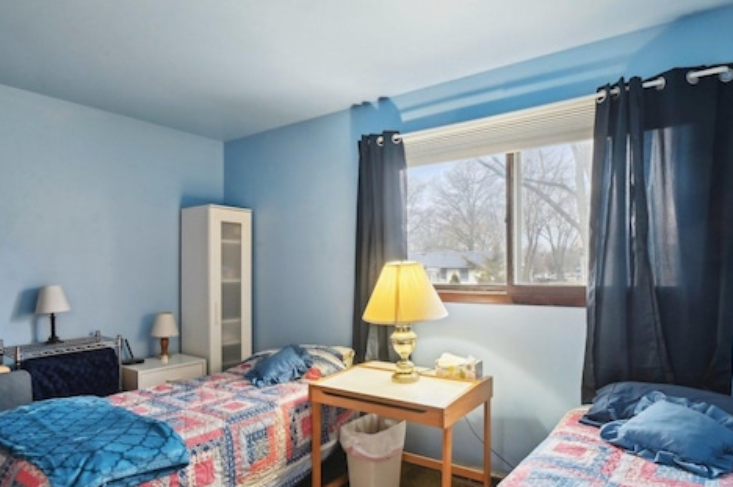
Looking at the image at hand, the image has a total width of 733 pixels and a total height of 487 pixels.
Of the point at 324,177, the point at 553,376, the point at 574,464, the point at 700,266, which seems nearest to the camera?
the point at 574,464

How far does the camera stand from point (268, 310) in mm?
3911

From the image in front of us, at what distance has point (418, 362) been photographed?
3093mm

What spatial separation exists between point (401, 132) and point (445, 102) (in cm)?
36

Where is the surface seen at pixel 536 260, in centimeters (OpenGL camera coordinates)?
(99, -10, -275)

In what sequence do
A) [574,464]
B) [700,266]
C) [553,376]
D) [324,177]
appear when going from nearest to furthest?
[574,464], [700,266], [553,376], [324,177]

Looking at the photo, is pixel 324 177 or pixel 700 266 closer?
pixel 700 266

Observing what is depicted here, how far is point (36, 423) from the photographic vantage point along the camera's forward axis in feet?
6.55

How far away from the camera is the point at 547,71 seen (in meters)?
2.67

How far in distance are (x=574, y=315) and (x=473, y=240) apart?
2.50 feet

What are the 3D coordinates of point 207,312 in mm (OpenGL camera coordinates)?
(-1258, -549, -3670)

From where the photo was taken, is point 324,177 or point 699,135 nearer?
point 699,135

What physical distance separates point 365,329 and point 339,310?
0.35 metres

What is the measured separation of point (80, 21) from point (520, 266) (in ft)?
8.52

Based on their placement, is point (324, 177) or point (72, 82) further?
point (324, 177)

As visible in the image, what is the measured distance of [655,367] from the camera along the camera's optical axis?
2.21 meters

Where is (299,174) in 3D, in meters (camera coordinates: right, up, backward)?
(-0.53, 0.54, -3.76)

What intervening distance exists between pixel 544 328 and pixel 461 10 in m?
1.69

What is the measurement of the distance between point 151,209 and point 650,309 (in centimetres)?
347

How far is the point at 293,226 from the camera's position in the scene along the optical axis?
3785mm

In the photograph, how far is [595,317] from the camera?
236cm

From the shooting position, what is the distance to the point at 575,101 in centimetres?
249

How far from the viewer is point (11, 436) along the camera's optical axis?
1.88 meters
